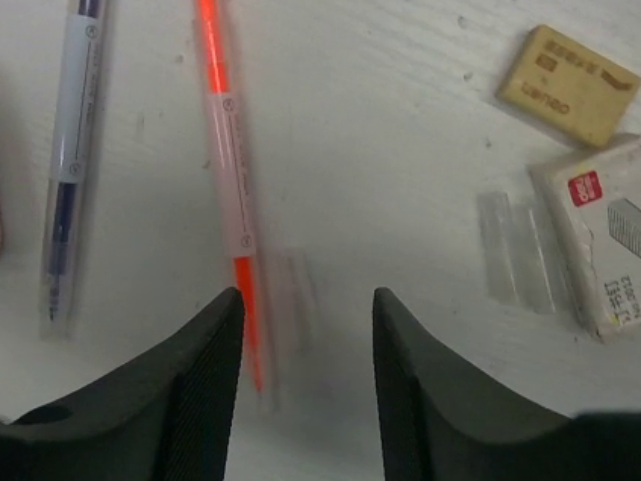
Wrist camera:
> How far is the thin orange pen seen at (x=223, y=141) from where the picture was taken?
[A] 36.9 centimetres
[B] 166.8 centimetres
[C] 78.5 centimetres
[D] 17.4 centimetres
D
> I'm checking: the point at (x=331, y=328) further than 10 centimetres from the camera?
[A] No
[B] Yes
B
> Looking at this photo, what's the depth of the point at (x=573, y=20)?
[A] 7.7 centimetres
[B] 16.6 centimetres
B
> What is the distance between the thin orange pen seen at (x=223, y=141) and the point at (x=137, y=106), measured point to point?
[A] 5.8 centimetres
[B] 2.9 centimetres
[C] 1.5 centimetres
B
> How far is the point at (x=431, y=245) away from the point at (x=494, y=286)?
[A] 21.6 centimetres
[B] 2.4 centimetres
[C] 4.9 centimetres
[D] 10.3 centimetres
B
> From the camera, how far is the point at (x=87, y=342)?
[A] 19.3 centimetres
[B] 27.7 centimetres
A
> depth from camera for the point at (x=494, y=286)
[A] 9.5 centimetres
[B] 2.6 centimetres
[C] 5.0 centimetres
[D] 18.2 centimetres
D
